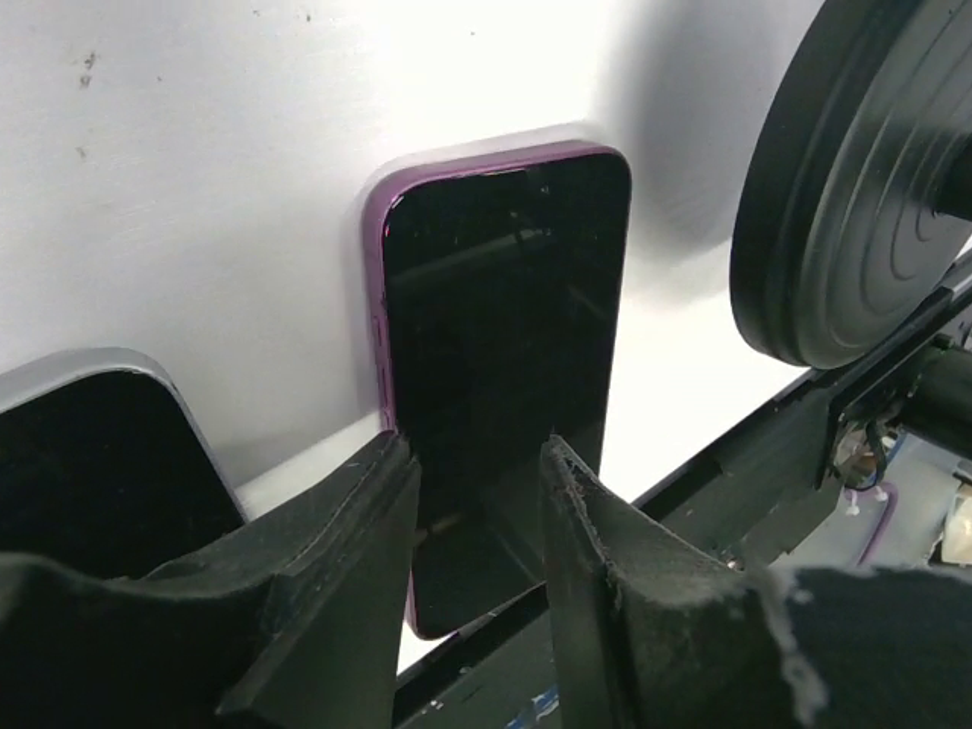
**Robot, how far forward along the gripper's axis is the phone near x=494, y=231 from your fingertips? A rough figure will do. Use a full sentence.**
Along where the gripper points, the separation between its tips and the phone near x=494, y=231 is 4 cm.

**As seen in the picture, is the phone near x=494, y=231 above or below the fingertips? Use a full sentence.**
The phone near x=494, y=231 appears above the fingertips in the picture.

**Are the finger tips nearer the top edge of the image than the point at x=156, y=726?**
Yes.

